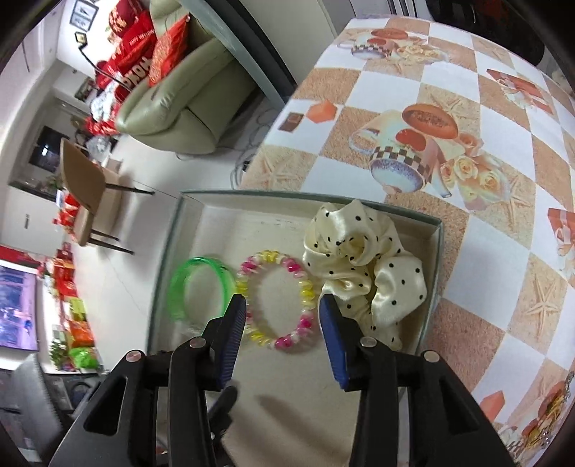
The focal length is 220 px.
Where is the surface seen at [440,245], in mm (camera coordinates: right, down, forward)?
(84, 0, 95)

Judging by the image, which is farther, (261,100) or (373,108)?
(261,100)

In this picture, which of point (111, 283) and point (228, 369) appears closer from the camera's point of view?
point (228, 369)

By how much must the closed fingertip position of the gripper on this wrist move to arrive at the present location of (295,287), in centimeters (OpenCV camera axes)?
(0.9, -0.7, 2.7)

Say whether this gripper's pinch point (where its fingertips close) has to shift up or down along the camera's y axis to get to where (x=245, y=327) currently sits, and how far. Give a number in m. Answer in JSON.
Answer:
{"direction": "down", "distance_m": 0.028}

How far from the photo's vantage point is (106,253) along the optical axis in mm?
1566

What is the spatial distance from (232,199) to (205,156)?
3.734ft

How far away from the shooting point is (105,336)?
4.584 feet

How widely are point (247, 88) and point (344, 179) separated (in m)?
1.01

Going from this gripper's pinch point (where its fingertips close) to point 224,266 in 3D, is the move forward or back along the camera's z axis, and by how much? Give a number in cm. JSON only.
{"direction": "forward", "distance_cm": 6.1}

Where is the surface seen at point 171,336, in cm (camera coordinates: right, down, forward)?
(-11.8, 9.7, 20.0)

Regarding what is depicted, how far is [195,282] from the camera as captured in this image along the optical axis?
0.20 meters

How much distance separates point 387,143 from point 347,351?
0.16 metres

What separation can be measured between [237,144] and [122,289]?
4.326ft

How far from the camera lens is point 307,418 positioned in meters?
0.13

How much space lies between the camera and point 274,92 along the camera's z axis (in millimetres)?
784

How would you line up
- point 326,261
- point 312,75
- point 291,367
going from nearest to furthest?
1. point 326,261
2. point 291,367
3. point 312,75

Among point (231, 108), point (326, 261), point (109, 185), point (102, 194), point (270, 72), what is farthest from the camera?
point (109, 185)

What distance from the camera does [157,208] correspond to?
125.9cm

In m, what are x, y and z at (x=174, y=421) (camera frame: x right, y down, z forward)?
(-0.029, 0.048, 0.040)

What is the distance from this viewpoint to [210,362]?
0.07 meters

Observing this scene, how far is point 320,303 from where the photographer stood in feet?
0.37

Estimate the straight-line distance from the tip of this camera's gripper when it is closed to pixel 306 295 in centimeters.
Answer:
2.5

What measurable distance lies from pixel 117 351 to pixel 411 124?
2.05 m

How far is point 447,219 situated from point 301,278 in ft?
0.38

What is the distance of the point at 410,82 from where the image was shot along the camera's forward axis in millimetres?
149

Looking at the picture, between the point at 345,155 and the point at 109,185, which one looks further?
the point at 109,185
